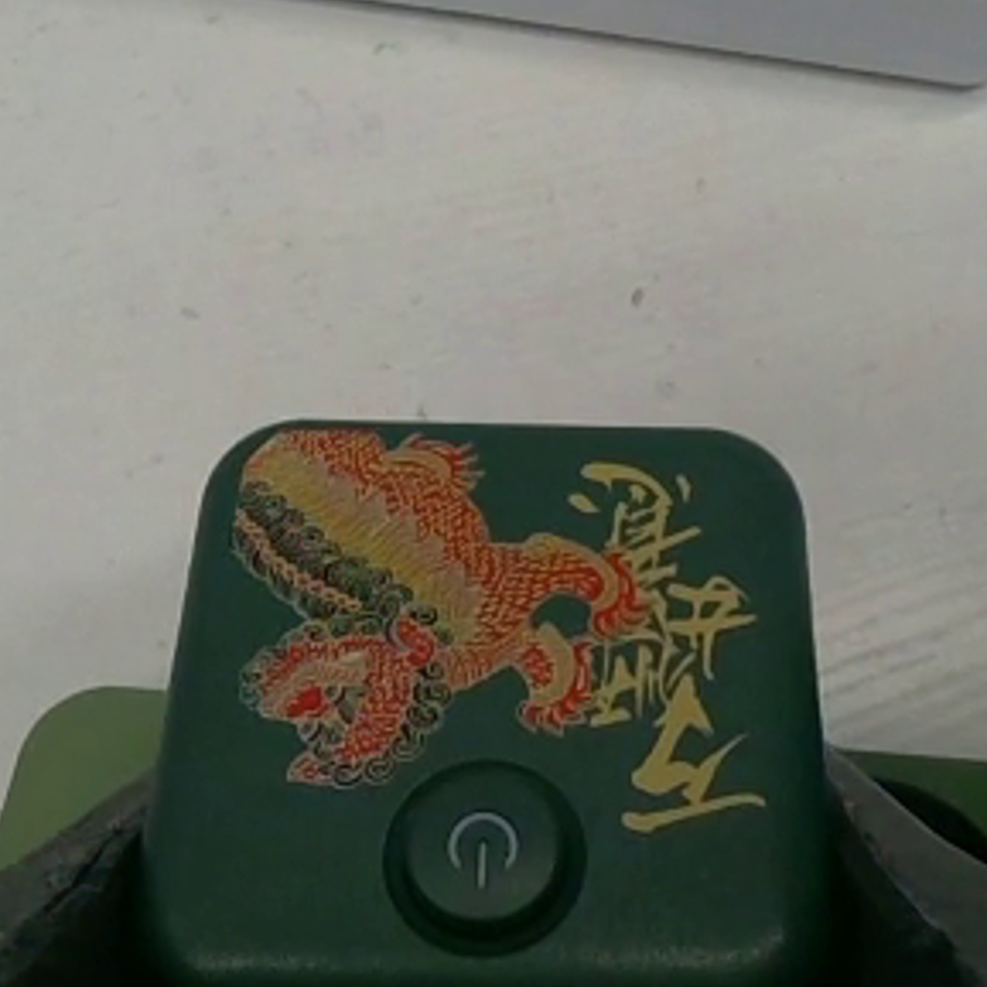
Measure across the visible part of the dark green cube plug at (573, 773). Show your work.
Real size: about 5.5 cm
Opposite edges: (160, 765), (826, 779)
Size in pixels = sqrt((826 - 160)^2 + (779 - 765)^2) = 666 px
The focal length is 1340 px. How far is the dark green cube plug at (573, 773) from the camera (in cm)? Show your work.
Depth = focal length * real size / size in pixels = 1340 * 5.5 / 666 = 11.1 cm
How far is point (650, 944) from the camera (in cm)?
10.2
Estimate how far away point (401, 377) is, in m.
0.23
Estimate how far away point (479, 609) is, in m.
0.12
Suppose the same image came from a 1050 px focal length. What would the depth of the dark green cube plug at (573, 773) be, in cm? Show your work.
Depth = focal length * real size / size in pixels = 1050 * 5.5 / 666 = 8.7 cm
